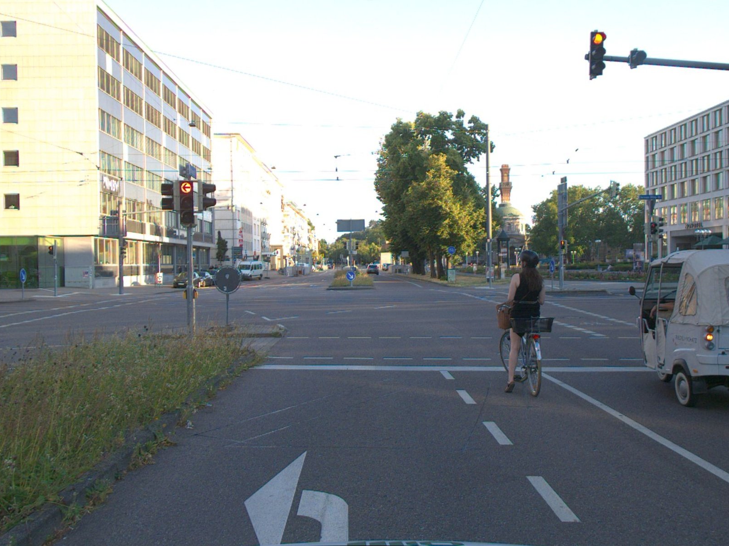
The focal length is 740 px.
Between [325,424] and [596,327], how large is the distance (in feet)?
44.4

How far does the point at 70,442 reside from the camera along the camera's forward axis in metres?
5.50

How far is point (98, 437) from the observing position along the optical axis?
5.81 m

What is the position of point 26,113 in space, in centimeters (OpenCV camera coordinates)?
(-2726, -1221, 5928)

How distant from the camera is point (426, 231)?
66789 mm

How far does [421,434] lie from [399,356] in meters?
6.32

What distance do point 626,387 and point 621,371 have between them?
60.9 inches

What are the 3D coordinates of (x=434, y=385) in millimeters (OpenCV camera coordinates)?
(943, 1445, 9906)

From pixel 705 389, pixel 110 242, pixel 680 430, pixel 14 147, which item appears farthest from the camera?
pixel 110 242

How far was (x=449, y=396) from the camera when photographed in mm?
8962

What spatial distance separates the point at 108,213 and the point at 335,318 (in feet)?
150

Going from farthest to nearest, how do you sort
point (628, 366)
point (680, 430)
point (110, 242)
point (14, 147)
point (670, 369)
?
point (110, 242) → point (14, 147) → point (628, 366) → point (670, 369) → point (680, 430)

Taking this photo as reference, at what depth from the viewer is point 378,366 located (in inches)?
459

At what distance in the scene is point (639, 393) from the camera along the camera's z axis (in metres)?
9.38

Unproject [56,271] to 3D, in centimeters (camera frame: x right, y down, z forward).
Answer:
(-2427, -9, 5801)

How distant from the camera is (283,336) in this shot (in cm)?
1671

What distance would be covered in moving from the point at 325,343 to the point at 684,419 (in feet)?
28.9

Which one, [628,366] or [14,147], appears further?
[14,147]

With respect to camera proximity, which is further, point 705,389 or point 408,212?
point 408,212

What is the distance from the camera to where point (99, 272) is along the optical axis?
6123 centimetres

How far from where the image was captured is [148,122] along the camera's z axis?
246 feet

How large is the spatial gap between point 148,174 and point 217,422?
71408 millimetres

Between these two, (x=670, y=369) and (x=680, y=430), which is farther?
(x=670, y=369)
